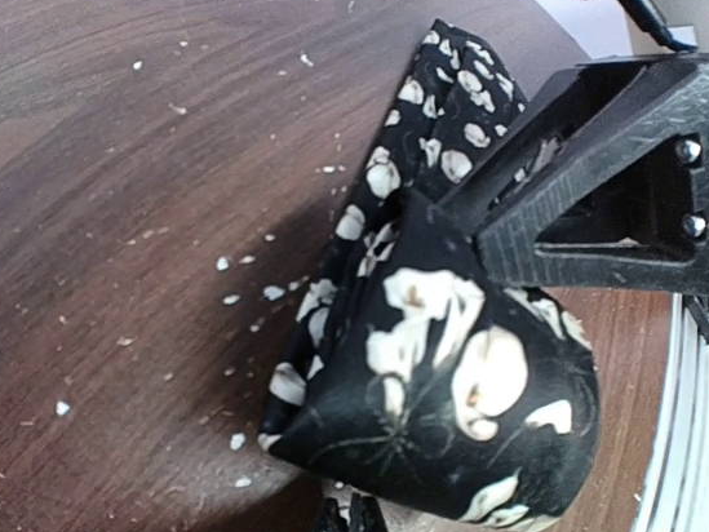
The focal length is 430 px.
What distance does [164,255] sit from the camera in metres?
0.104

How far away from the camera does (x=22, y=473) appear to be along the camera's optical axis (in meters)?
0.067

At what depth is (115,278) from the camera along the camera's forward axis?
95 millimetres

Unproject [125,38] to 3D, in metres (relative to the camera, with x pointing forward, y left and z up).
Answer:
(0.125, 0.080, 0.082)

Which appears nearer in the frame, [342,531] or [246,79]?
[342,531]

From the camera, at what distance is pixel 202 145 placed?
12.3 centimetres

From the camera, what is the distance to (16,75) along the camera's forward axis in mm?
100

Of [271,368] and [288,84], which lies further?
[288,84]

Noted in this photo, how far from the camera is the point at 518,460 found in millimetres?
72

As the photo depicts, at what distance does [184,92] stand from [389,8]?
145mm

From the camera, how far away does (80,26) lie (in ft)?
0.389

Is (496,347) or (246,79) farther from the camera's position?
(246,79)

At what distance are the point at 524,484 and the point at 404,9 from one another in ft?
0.801

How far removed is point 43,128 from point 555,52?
1.277ft

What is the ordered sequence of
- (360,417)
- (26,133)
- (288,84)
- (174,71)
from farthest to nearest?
(288,84) → (174,71) → (26,133) → (360,417)

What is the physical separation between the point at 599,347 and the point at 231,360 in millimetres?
164

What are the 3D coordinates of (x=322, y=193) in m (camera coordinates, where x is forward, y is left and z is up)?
(0.136, 0.010, 0.023)

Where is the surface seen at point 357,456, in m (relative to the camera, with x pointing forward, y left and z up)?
(0.071, -0.001, -0.033)

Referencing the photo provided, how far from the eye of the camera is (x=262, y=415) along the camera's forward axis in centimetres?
9.9

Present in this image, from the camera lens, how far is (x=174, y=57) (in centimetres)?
13.2

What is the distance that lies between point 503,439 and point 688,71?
9.7 cm

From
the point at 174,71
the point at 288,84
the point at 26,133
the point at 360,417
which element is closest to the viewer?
the point at 360,417

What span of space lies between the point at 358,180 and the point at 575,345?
0.089 metres
